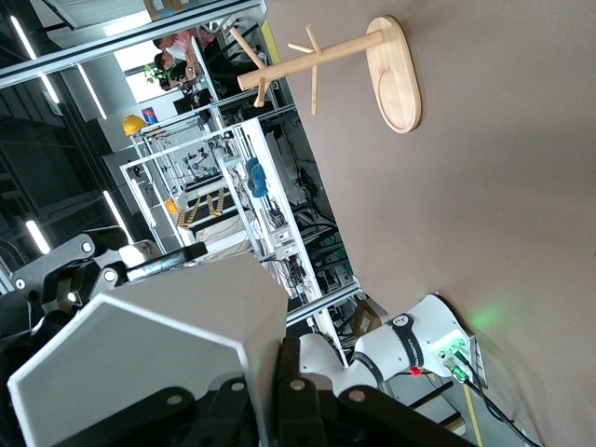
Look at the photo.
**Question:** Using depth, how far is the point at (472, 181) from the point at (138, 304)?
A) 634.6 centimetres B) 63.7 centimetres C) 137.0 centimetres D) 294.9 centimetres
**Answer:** B

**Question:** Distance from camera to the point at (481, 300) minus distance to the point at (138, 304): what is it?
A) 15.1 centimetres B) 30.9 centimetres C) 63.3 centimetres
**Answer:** C

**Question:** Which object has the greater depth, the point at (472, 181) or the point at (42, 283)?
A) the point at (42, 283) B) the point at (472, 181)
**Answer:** B

